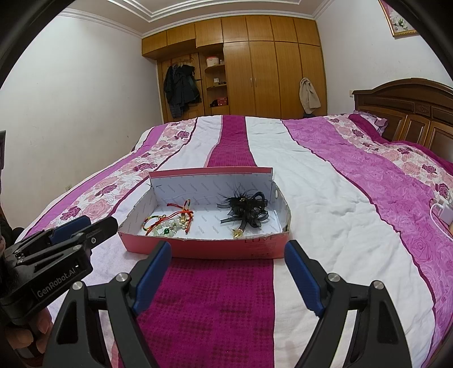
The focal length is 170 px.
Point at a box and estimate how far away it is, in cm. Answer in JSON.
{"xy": [226, 249], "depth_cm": 22.7}
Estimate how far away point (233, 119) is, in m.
1.224
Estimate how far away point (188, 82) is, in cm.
256.3
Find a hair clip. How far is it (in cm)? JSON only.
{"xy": [246, 211], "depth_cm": 29.9}
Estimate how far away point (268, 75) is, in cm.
207.7
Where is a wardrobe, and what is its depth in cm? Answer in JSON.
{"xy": [269, 70], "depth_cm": 203.8}
